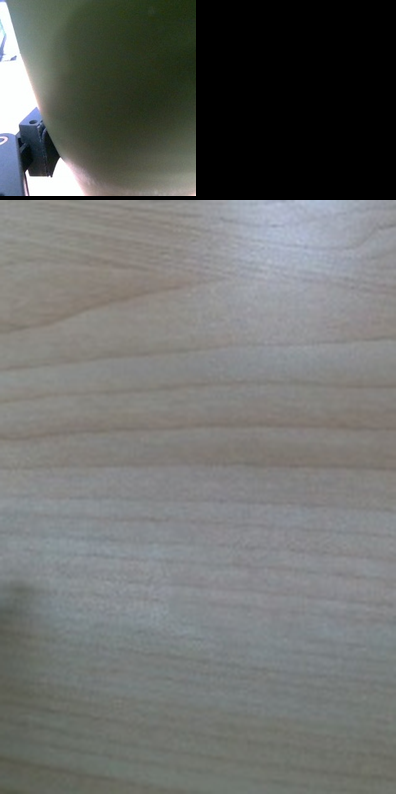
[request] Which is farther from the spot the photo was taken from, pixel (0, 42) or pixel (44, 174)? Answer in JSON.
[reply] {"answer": "pixel (0, 42)"}
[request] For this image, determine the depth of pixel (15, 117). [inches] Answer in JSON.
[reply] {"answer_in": 13.2}
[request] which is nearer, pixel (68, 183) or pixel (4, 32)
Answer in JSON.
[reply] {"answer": "pixel (68, 183)"}
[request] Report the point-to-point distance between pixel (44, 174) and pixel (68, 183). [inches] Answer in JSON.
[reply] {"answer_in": 7.0}
